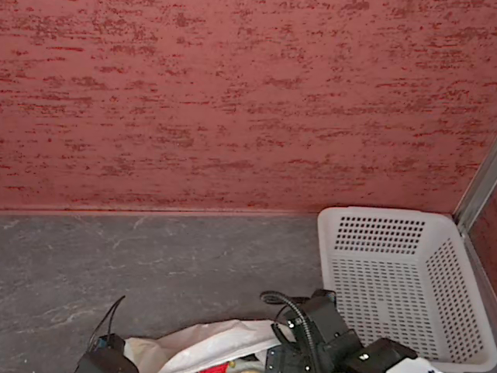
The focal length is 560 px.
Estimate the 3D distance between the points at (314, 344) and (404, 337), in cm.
44.0
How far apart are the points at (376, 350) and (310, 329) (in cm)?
8.1
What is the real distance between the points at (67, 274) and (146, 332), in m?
0.22
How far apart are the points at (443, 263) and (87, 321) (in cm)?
69.7
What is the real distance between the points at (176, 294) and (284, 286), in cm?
21.9
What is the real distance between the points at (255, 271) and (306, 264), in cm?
10.8
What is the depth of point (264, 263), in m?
1.16
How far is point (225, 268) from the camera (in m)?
1.15
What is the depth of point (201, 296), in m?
1.10
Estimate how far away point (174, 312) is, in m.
1.09
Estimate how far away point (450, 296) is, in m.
1.04
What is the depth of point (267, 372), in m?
0.83
